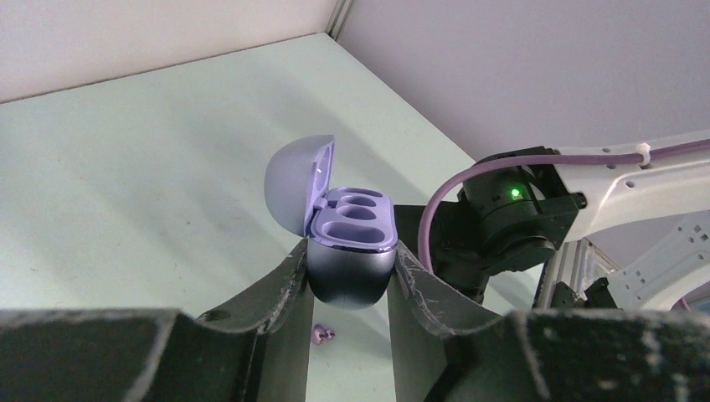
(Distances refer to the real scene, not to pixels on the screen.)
Operator: What is the distance between pixel (406,284) and pixel (519,148), measured point to point?
Robot: Approx. 81.0 cm
Operator: So how far away from us is pixel (234,313) in this picture?
Robot: Approx. 7.4 cm
Operator: Pixel (49,190) vs pixel (406,284): how much deeper into the scene is the first?
Robot: Approx. 28.8 cm
Operator: What's the camera depth reading for pixel (18,142)?
Robot: Approx. 40.3 cm
Operator: Check the photo: how much farther is pixel (519,148) than pixel (143,163)?
Robot: Approx. 35.9 cm
Operator: What's the range from the camera to pixel (25,63)?
Robot: Approx. 41.8 cm
Operator: how far is pixel (18,142) from pixel (49,190) in real life
Robot: Approx. 7.4 cm
